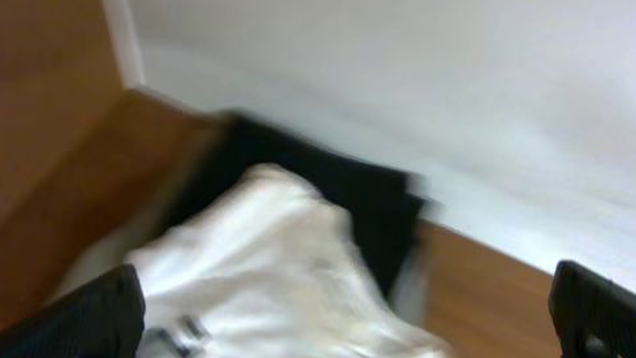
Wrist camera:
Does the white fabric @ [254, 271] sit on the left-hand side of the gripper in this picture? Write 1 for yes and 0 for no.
1
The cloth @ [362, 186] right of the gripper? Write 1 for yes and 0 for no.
1
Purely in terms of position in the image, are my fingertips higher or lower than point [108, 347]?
higher
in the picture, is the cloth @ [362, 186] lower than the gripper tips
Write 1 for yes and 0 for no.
0
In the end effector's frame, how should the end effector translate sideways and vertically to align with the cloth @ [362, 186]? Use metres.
0.01 m to the right; 0.18 m down
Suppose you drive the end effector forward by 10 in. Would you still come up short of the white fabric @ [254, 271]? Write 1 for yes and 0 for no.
0
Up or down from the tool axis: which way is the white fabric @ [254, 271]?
down
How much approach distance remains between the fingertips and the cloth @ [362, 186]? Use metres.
~0.33 m
